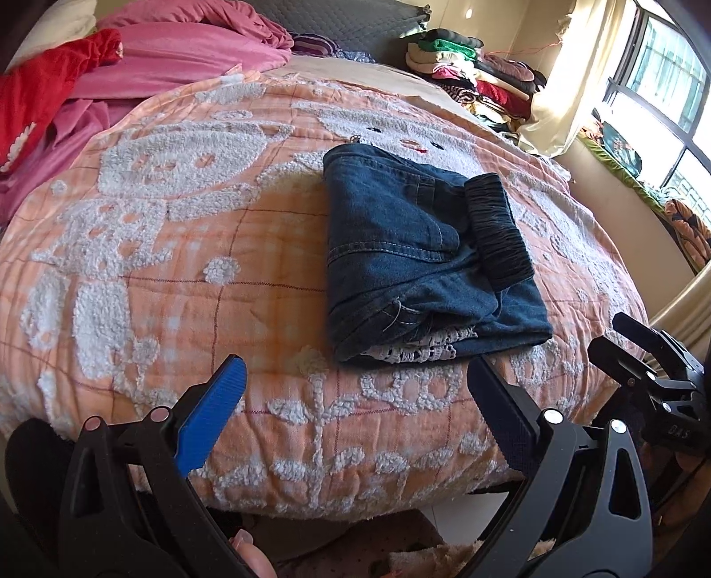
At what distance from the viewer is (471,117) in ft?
2.663

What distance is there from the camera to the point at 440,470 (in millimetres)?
149

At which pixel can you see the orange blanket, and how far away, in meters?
(177, 248), 0.167 meters

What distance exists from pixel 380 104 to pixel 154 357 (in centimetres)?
60.4

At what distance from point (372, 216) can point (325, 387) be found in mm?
103

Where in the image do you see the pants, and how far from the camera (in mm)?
(422, 258), 156 mm

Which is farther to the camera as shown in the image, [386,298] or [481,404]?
[386,298]

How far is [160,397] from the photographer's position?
119mm

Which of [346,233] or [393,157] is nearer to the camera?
[346,233]

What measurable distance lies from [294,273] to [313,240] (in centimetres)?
3.4

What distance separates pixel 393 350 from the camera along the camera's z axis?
0.149 meters

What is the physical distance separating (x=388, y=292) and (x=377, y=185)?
97 millimetres

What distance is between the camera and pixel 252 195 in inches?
8.81

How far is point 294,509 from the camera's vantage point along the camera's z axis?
0.129 m

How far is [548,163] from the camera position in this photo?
119.9 centimetres

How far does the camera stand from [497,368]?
179 millimetres

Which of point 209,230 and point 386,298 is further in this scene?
point 209,230

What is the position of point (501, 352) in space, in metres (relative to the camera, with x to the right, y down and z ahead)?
(0.113, 0.053, 0.186)

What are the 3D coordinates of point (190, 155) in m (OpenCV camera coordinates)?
(-0.188, -0.147, 0.248)
